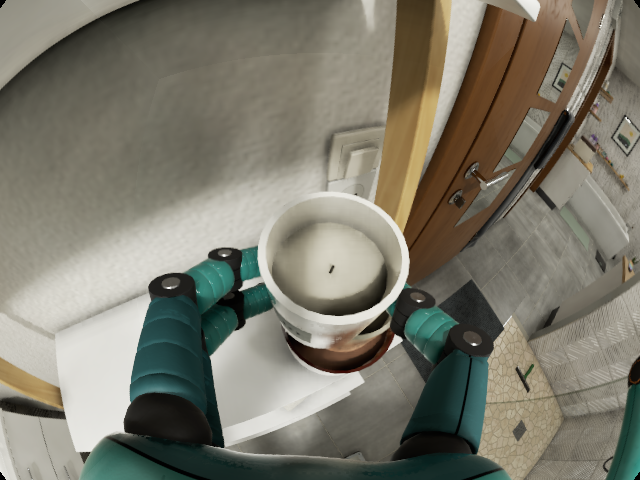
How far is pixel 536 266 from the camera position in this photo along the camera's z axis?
1.569 m

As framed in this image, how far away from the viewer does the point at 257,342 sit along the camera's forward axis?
275mm

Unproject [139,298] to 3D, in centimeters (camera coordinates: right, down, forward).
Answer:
(-27.9, 9.0, 28.7)

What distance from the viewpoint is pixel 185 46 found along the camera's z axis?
0.370 ft

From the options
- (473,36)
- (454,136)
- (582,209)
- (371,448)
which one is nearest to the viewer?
(473,36)

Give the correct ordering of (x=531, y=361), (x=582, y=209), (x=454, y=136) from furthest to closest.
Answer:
(x=582, y=209), (x=531, y=361), (x=454, y=136)

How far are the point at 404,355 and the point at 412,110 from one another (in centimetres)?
133.8

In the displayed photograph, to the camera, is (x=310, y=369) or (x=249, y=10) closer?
(x=249, y=10)

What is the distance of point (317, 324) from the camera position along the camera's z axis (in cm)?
7.8

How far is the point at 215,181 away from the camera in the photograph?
0.228 metres

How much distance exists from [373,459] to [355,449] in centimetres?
12.2

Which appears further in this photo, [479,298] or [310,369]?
[479,298]

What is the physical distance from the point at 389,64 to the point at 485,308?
5.589 ft

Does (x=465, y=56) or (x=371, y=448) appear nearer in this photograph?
(x=465, y=56)

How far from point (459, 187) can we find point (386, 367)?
1.041 metres

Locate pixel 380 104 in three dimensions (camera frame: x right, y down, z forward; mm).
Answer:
(73, -163, 248)

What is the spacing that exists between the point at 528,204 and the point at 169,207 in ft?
10.673

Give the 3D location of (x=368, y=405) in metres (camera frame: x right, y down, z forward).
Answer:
(0.254, 0.865, 1.019)

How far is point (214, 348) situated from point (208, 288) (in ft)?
0.092

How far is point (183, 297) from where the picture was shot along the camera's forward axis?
6.5cm

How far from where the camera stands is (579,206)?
2012 mm

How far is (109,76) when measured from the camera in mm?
94

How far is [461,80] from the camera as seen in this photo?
0.262m
